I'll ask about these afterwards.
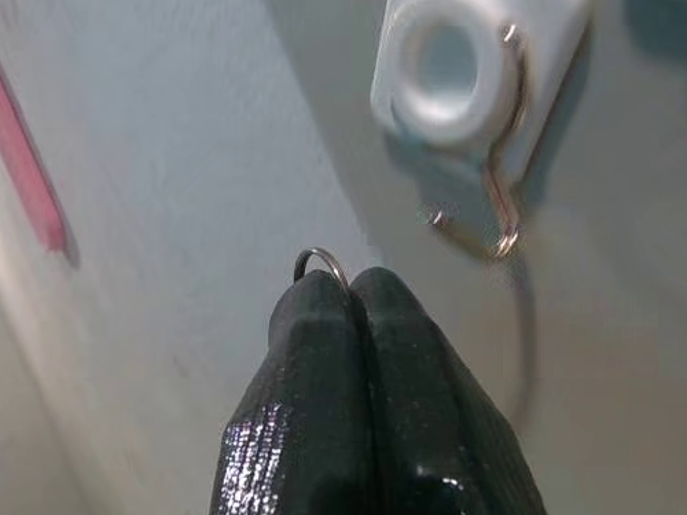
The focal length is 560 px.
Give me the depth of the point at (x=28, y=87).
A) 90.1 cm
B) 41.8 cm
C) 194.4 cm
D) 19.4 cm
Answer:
B)
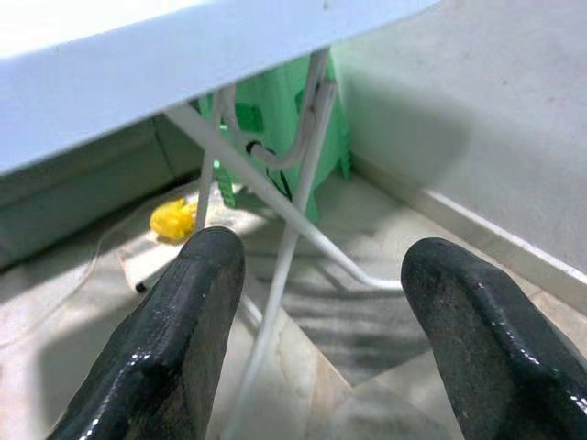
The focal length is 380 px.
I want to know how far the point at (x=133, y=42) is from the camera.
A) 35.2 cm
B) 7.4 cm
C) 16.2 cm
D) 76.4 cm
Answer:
C)
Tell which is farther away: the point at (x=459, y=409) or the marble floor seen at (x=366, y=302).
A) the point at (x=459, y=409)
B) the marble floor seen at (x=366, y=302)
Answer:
B)
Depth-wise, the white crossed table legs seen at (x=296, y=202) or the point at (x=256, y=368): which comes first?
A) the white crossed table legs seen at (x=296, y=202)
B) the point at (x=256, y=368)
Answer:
A)
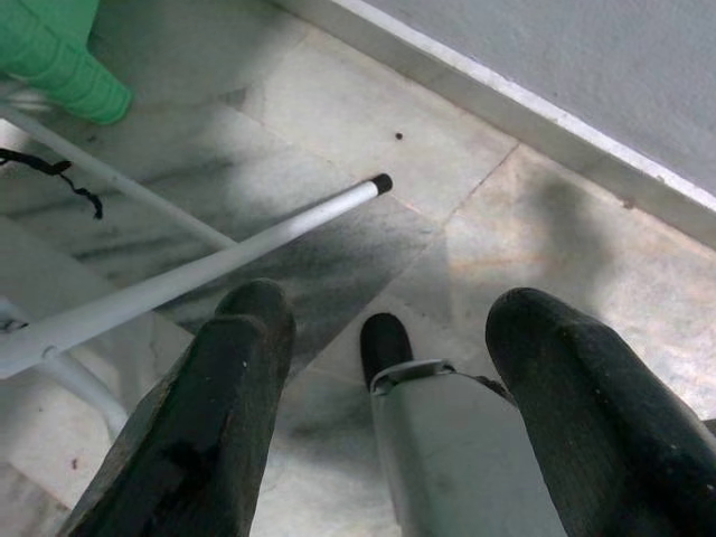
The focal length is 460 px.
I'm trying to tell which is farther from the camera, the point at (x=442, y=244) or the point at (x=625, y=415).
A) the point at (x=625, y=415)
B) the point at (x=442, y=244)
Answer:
B)
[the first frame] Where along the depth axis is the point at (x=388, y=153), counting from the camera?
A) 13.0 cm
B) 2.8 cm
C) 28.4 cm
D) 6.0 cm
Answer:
A)
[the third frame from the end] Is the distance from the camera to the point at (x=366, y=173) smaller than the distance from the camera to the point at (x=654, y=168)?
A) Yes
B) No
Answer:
B)
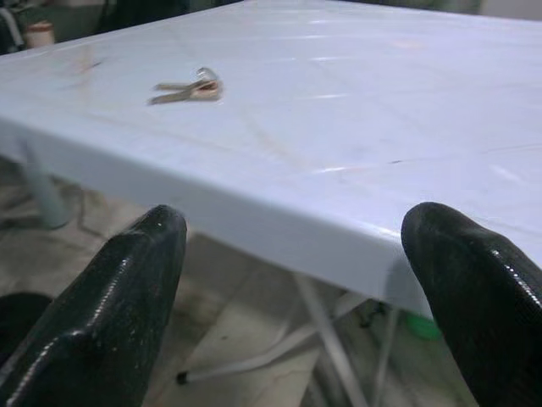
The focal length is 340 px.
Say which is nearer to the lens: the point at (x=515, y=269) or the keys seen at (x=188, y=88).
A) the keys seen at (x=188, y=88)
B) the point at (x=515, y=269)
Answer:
B)
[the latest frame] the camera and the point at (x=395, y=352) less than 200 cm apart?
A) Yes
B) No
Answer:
A)
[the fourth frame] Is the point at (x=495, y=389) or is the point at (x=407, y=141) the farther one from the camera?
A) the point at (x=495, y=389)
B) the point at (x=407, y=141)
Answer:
B)
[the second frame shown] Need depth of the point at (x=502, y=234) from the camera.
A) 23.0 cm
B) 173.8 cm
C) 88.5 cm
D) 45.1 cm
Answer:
C)
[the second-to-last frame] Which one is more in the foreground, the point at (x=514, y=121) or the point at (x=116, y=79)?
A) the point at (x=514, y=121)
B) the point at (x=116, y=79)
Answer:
A)
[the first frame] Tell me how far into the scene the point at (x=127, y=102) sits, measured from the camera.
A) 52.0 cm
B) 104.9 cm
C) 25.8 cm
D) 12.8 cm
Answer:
C)
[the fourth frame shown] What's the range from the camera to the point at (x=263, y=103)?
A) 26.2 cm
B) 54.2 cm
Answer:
A)
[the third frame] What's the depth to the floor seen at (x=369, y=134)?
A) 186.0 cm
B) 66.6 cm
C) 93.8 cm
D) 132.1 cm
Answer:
B)
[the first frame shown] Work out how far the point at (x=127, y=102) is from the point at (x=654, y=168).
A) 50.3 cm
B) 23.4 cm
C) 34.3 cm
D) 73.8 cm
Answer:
B)
